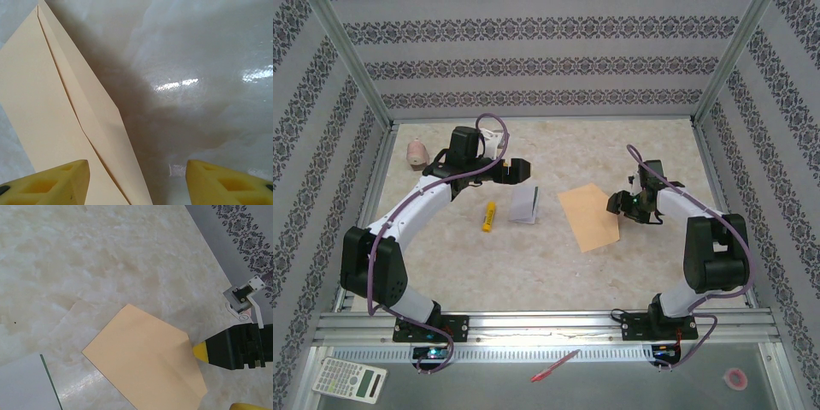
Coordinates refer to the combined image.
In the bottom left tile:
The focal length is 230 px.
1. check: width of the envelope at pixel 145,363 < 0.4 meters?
yes
